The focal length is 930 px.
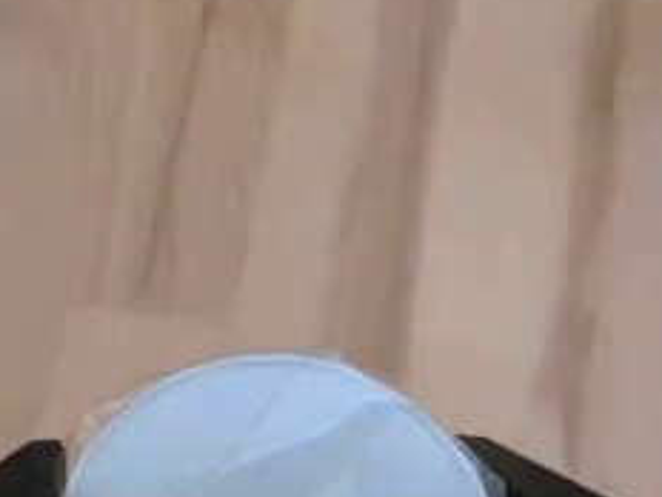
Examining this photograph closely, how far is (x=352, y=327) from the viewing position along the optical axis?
0.254 metres

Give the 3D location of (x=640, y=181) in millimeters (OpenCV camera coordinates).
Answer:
(82, -18, 272)

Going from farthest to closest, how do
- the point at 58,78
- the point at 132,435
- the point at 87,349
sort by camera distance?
the point at 58,78
the point at 87,349
the point at 132,435

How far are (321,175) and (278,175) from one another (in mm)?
12

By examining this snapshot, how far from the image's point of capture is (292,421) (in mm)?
92

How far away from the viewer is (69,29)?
10.83 inches

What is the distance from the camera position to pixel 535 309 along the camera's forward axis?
25.9cm

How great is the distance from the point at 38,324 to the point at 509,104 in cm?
14.6

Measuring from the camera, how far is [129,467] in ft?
0.292

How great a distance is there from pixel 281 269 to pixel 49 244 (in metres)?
0.066

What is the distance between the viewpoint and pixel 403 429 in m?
0.092

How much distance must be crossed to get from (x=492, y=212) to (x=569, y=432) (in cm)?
6.2

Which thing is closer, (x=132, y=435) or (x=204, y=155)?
(x=132, y=435)

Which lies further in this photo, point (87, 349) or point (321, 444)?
point (87, 349)

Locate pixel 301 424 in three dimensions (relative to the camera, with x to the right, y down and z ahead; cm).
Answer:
(-0.3, 1.7, 9.2)

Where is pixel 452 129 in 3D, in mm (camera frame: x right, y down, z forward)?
(32, -33, 273)

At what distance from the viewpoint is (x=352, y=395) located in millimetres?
93

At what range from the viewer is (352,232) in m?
0.262

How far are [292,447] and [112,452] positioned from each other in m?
0.018

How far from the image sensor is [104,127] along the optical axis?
0.266m

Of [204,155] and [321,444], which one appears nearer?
[321,444]

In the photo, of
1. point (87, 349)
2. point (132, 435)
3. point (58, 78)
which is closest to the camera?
point (132, 435)
